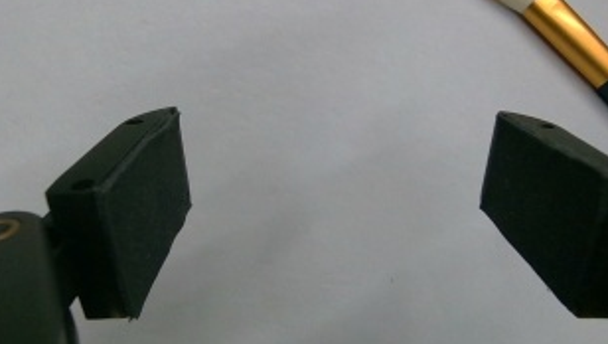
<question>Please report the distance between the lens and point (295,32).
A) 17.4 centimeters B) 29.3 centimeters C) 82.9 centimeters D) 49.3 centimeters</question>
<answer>A</answer>
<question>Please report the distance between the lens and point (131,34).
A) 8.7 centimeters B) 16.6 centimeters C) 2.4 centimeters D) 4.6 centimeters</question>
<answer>B</answer>
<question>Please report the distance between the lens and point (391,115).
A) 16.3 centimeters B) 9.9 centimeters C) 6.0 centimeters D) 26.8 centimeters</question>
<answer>A</answer>
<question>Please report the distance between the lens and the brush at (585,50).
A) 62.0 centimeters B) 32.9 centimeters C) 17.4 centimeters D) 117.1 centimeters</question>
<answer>C</answer>
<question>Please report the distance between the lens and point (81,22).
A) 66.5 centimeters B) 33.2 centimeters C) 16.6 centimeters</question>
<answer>C</answer>
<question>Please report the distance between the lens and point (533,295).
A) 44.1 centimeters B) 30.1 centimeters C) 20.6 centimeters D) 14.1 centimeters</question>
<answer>D</answer>
